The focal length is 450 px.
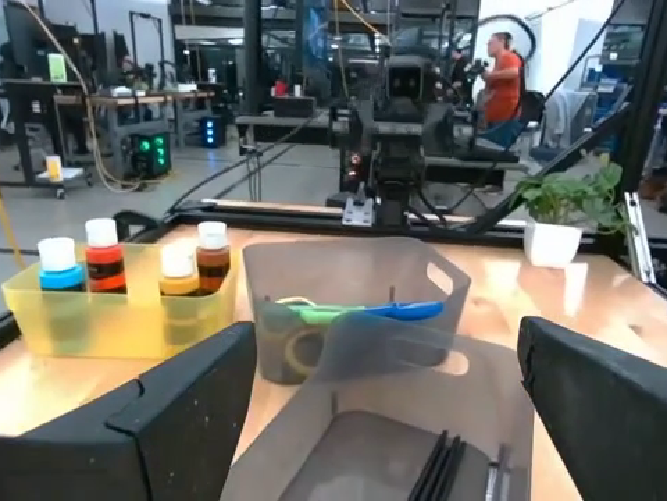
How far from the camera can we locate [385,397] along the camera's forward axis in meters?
0.34

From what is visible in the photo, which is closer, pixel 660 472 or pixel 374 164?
pixel 660 472

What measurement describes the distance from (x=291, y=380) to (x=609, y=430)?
1.078ft

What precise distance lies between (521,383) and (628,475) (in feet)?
0.78

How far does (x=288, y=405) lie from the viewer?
31.9 centimetres

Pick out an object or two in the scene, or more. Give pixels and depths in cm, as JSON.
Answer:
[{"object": "orange-red paint bottle", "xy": [103, 253], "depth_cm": 45.5}, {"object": "yellow-orange paint bottle", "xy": [179, 267], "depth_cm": 42.2}, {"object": "blue paint bottle", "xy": [59, 262], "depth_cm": 39.9}, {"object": "brown paint bottle", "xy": [213, 256], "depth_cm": 45.0}, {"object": "small yellow plastic bin", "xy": [77, 320], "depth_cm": 39.5}]

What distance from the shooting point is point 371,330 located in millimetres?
317

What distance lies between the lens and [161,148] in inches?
155.58

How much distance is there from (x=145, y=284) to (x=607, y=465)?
0.50 m

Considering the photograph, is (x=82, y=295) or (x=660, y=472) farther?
(x=82, y=295)

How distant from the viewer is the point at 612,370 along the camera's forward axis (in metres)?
0.07

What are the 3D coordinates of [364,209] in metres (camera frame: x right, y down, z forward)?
(0.057, -0.074, 0.818)

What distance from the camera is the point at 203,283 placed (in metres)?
0.45

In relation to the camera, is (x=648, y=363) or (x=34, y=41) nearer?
(x=648, y=363)

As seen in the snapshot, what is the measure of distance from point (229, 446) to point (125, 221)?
0.71 meters

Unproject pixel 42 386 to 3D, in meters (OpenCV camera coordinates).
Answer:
(-0.239, 0.111, 0.370)

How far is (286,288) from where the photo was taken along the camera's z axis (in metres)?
0.49

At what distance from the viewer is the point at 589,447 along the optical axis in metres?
0.08
